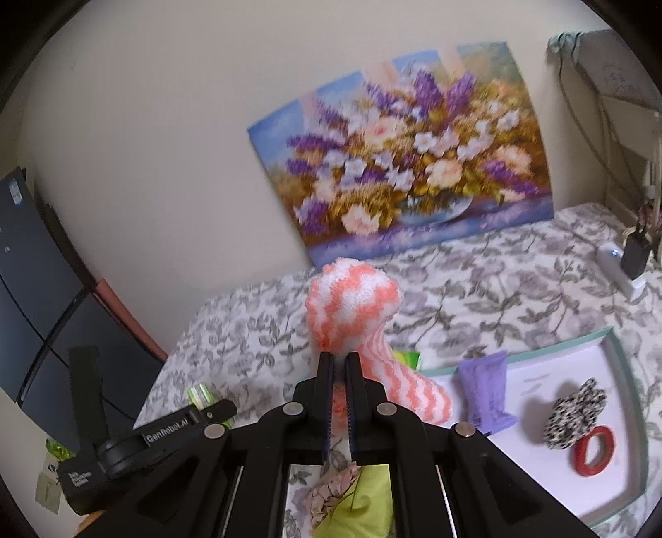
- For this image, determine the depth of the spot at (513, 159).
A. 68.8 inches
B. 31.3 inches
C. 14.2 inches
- C. 14.2 inches
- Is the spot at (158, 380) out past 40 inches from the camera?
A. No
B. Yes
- A. No
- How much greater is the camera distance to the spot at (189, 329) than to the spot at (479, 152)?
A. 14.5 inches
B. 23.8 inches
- A. 14.5 inches
